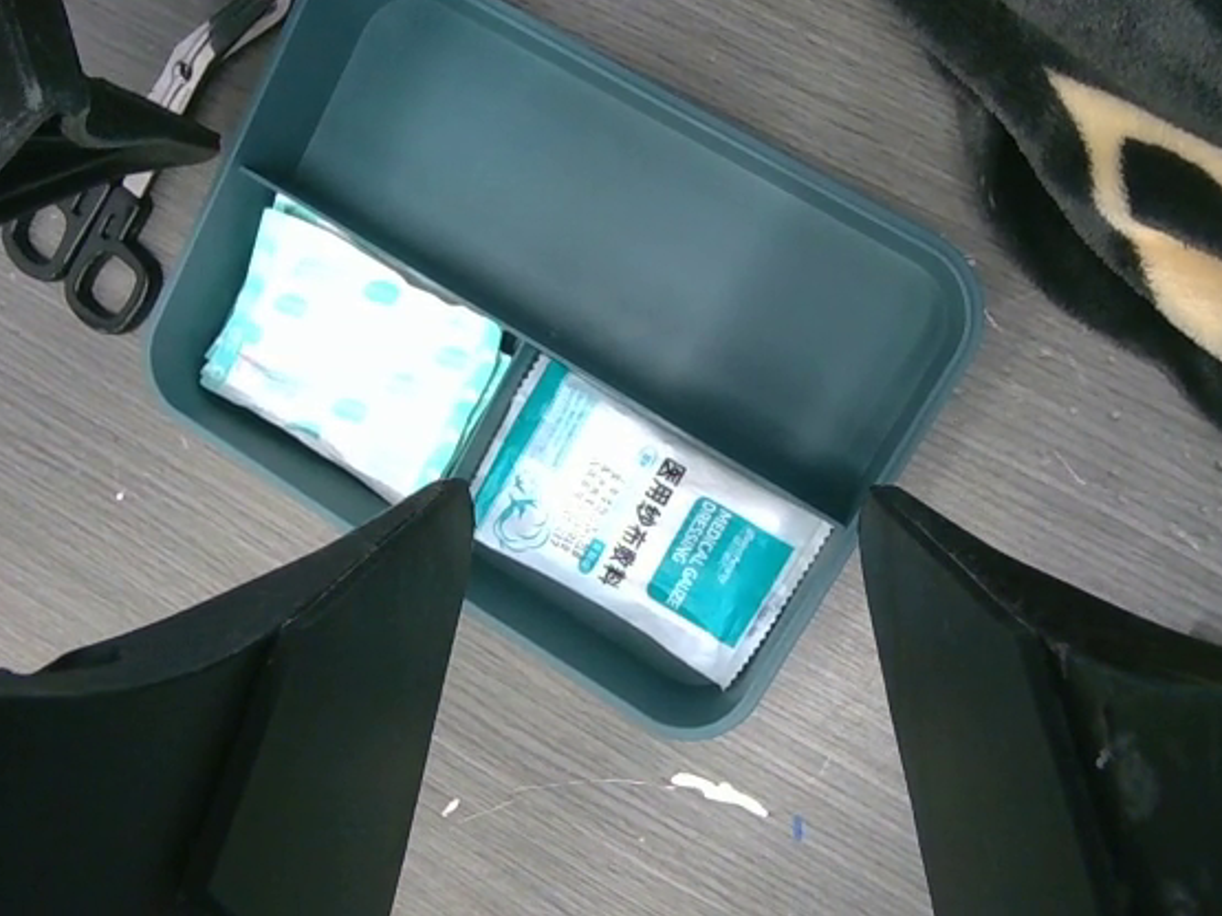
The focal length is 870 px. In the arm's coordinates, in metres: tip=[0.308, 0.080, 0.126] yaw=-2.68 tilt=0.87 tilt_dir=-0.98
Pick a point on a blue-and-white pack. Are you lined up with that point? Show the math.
Blue-and-white pack: pixel (591, 498)
Where the gripper would land if lowered straight down: (722, 457)
Gap right in the image ≈ -0.040 m
Gap up in the image ≈ -0.013 m
Image right, in the arm's axes = (cos(yaw), sin(yaw)) = (cos(-2.68), sin(-2.68)) = (-0.895, -0.445)
Image up, in the arm's axes = (-sin(yaw), cos(yaw)) = (0.445, -0.895)
Move = gap right · image right + gap up · image up = -0.040 · (-0.895, -0.445) + (-0.013) · (0.445, -0.895) = (0.030, 0.029) m
Goal = tip + move = (0.308, 0.080) + (0.030, 0.029) = (0.338, 0.109) m
Length of the move = √(0.030² + 0.029²) = 0.042 m
Lined up (within 0.02 m)? 0.042 ≥ 0.02, so no
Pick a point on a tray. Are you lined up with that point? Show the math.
Tray: pixel (787, 322)
Where the gripper would land if lowered straight down: (722, 457)
Gap right in the image ≈ 0.018 m
Gap up in the image ≈ 0.039 m
Image right, in the arm's axes = (cos(yaw), sin(yaw)) = (cos(-2.68), sin(-2.68)) = (-0.895, -0.445)
Image up, in the arm's axes = (-sin(yaw), cos(yaw)) = (0.445, -0.895)
Move = gap right · image right + gap up · image up = 0.018 · (-0.895, -0.445) + 0.039 · (0.445, -0.895) = (0.001, -0.043) m
Goal = tip + move = (0.308, 0.080) + (0.001, -0.043) = (0.309, 0.037) m
Length of the move = √(0.001² + (-0.043)²) = 0.043 m
Lined up (within 0.02 m)? 0.043 ≥ 0.02, so no
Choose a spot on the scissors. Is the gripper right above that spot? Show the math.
Scissors: pixel (106, 214)
Where the gripper would land if lowered straight down: (722, 457)
Gap right in the image ≈ -0.210 m
Gap up in the image ≈ 0.078 m
Image right, in the arm's axes = (cos(yaw), sin(yaw)) = (cos(-2.68), sin(-2.68)) = (-0.895, -0.445)
Image up, in the arm's axes = (-sin(yaw), cos(yaw)) = (0.445, -0.895)
Move = gap right · image right + gap up · image up = -0.210 · (-0.895, -0.445) + 0.078 · (0.445, -0.895) = (0.223, 0.024) m
Goal = tip + move = (0.308, 0.080) + (0.223, 0.024) = (0.531, 0.104) m
Length of the move = √(0.223² + 0.024²) = 0.224 m
Lined up (within 0.02 m)? 0.224 ≥ 0.02, so no
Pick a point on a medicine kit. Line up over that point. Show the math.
Medicine kit: pixel (703, 344)
Where the gripper would land if lowered straight down: (722, 457)
Gap right in the image ≈ -0.007 m
Gap up in the image ≈ 0.033 m
Image right, in the arm's axes = (cos(yaw), sin(yaw)) = (cos(-2.68), sin(-2.68)) = (-0.895, -0.445)
Image up, in the arm's axes = (-sin(yaw), cos(yaw)) = (0.445, -0.895)
Move = gap right · image right + gap up · image up = -0.007 · (-0.895, -0.445) + 0.033 · (0.445, -0.895) = (0.021, -0.026) m
Goal = tip + move = (0.308, 0.080) + (0.021, -0.026) = (0.329, 0.054) m
Length of the move = √(0.021² + (-0.026)²) = 0.033 m
Lined up before the move (within 0.02 m)? 0.033 ≥ 0.02, so no
